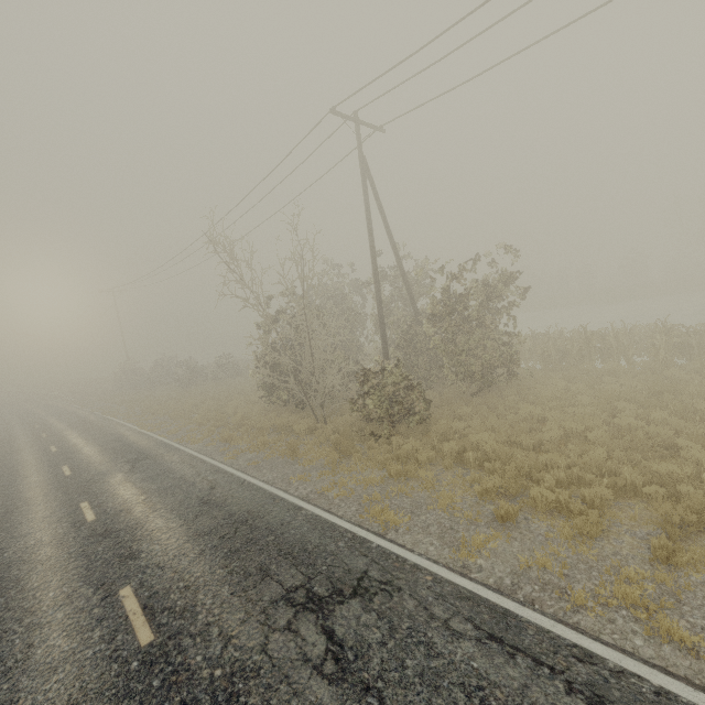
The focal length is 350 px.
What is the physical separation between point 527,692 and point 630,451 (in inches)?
282

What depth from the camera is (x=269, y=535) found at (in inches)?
290

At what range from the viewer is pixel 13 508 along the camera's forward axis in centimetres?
1141

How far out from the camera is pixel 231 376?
3481 cm

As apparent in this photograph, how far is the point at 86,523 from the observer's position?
30.6 ft

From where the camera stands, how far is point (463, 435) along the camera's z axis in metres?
11.1

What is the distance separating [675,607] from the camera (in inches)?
179

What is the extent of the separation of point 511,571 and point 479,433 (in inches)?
207

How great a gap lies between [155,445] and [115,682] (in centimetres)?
1247

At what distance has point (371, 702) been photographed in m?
3.88

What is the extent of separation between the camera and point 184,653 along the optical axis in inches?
193

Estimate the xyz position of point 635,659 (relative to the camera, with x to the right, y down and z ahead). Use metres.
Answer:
(3.15, 3.41, 3.92)

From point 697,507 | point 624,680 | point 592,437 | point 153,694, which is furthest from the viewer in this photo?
point 592,437

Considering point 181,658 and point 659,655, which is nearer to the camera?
point 659,655

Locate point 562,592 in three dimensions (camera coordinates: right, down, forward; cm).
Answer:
(301, 343, 505)

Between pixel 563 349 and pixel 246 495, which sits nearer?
pixel 246 495

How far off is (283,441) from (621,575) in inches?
427

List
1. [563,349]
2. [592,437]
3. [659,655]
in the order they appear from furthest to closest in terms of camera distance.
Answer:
1. [563,349]
2. [592,437]
3. [659,655]

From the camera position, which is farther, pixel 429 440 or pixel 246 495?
pixel 429 440

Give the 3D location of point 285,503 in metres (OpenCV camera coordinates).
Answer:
(-1.63, 3.71, 8.62)

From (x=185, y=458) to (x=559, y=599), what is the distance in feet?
40.7

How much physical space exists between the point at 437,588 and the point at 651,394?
10460mm
